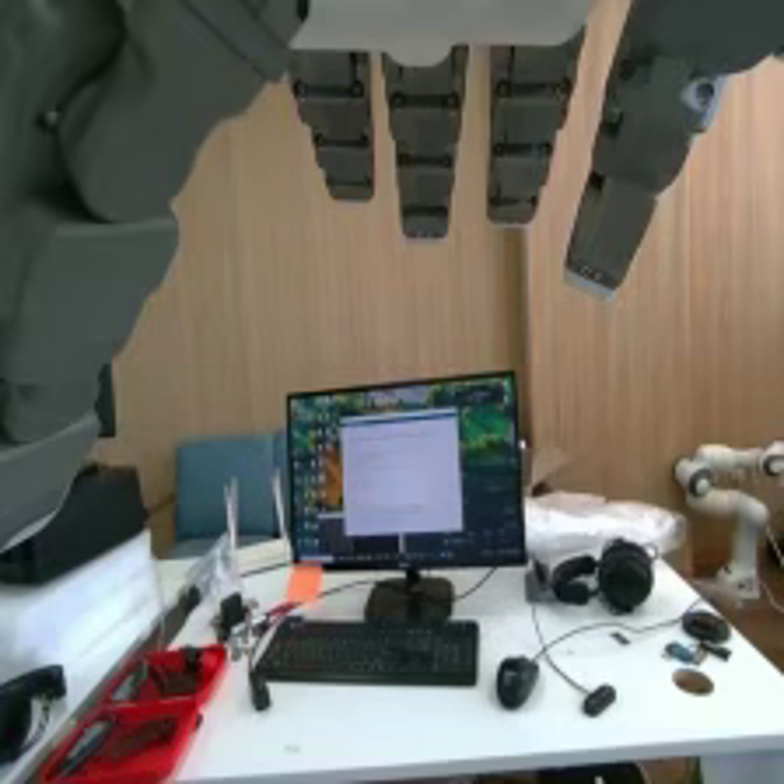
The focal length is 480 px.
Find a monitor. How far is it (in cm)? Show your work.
Location: (411, 477)
Edge pixels: (293, 503), (520, 491)
Size in pixels = √((520 − 293)² + (503 − 491)²) = 227 px
Actual size ≈ 52.8 cm
Depth = focal length × actual size ÷ size in pixels = 480 × 52.8 ÷ 227 = 111.6 cm
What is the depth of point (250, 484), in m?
2.659
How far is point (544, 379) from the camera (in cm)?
255.0
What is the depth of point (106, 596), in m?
1.161
